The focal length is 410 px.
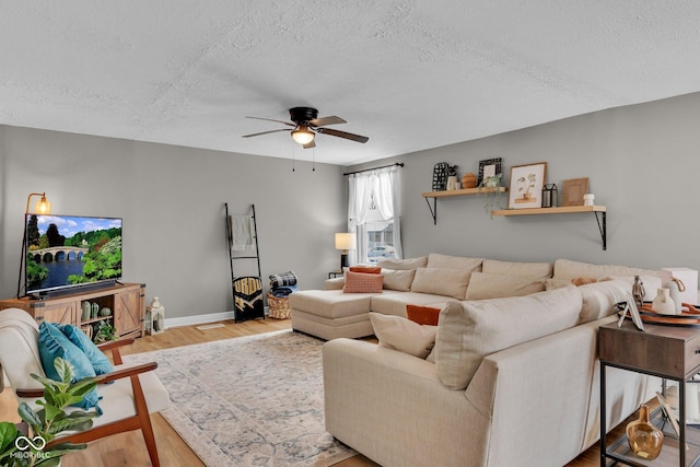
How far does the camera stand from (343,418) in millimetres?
2371

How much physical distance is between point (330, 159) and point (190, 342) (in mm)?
3473

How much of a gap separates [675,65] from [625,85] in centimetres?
44

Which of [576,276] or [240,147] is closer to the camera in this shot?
[576,276]

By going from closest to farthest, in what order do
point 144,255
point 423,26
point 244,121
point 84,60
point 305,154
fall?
1. point 423,26
2. point 84,60
3. point 244,121
4. point 144,255
5. point 305,154

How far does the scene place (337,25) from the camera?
2.41 metres

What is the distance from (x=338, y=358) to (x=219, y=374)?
187 cm

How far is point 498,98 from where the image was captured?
3717 millimetres

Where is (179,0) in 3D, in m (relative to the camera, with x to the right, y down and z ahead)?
(-0.88, -1.21, 2.15)

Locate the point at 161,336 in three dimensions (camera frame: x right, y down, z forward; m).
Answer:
(-2.34, 1.28, 5.14)

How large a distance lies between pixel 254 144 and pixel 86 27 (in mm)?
3217

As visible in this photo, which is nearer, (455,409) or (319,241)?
(455,409)

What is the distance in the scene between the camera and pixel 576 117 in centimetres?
432

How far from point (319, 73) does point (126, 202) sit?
11.6 ft

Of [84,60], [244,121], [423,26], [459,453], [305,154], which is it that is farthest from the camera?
[305,154]

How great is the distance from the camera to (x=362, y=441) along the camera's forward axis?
2252mm

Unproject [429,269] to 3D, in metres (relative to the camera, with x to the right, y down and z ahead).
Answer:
(1.02, 0.46, 5.32)

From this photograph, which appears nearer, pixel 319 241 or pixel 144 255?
pixel 144 255

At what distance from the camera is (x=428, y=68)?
3023 millimetres

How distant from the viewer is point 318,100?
12.1 feet

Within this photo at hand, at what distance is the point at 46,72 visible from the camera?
3.06 meters

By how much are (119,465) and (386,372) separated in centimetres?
161

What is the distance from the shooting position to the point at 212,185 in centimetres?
599
